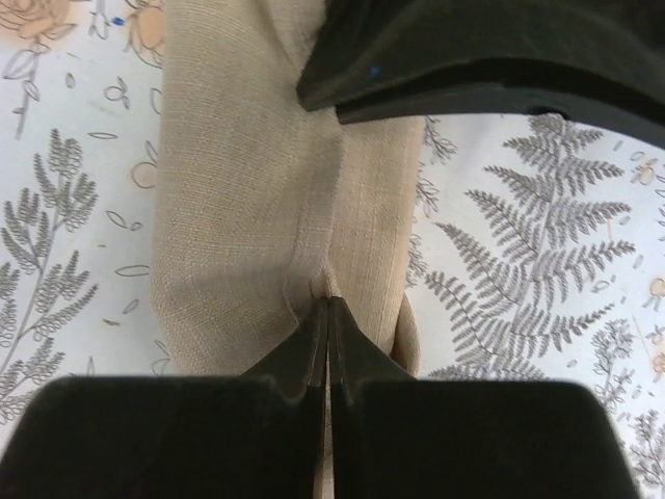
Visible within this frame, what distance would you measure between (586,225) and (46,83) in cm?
21.9

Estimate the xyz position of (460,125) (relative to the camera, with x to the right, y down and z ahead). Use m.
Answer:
(0.051, -0.051, 0.163)

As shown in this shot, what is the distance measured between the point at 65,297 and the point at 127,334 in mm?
25

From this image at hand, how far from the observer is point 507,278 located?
7.09 inches

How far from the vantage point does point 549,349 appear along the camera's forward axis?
0.19m

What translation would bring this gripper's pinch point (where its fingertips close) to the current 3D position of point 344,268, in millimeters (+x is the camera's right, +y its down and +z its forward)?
(6, -14, 1)

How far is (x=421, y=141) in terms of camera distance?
15.3 cm

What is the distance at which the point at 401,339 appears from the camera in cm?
16.2

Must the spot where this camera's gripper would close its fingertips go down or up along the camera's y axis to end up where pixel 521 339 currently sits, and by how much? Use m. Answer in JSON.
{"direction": "down", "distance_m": 0.020}

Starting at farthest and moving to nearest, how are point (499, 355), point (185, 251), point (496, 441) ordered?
point (499, 355) > point (185, 251) > point (496, 441)

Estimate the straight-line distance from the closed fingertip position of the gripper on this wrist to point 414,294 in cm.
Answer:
4.2

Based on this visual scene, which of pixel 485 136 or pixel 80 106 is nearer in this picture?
pixel 80 106

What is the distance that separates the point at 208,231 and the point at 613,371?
0.674ft

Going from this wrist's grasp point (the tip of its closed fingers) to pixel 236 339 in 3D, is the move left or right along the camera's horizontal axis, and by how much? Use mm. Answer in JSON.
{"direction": "left", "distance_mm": 32}

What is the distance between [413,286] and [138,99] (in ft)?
0.41

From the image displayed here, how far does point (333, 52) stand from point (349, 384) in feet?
0.30

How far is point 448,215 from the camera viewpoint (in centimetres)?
16.9

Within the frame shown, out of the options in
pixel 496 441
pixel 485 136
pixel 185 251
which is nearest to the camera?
pixel 496 441

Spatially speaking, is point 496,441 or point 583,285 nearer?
point 496,441

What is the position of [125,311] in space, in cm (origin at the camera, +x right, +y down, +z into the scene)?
(-7.7, 2.1, 15.0)

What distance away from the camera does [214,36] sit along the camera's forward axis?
0.13 metres

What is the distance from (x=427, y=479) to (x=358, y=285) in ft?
0.40

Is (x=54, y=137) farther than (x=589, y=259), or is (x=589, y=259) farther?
(x=589, y=259)

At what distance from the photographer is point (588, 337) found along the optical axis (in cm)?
19.5

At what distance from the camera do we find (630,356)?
0.666 ft

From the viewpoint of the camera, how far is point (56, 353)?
0.15 metres

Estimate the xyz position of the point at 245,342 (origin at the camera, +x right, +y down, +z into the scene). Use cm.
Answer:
(-3.1, 3.1, 14.3)
